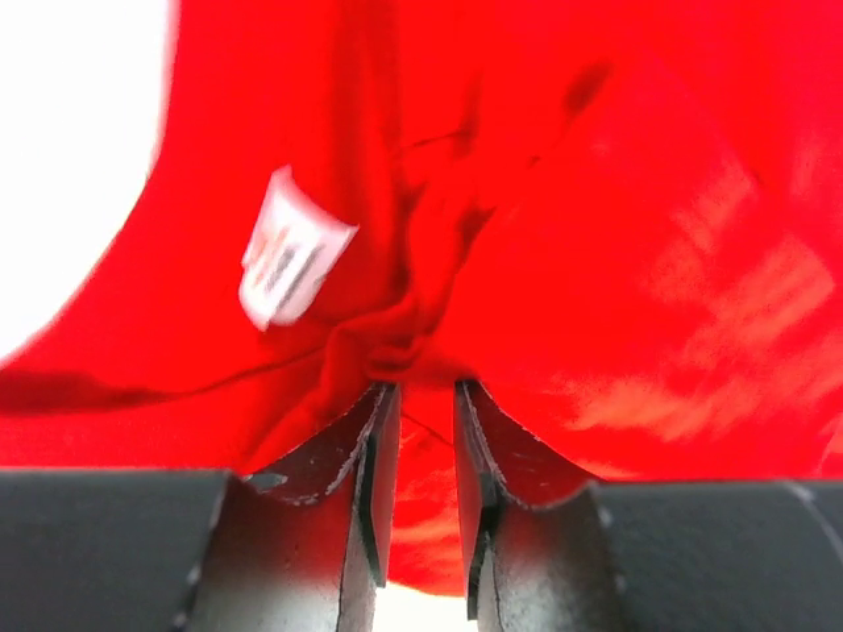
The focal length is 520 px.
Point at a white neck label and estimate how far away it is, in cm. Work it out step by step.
Location: (294, 250)
Endpoints: (251, 233), (324, 279)
Span in the image = √((324 - 251)² + (279 - 233)²) = 86 px
Actual span ≈ 1.9 cm
Depth = focal length · actual span / span in the image = 520 · 1.9 / 86 = 11.5 cm
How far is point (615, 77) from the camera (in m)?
0.12
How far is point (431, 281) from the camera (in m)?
0.13
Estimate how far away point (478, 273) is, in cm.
13.2
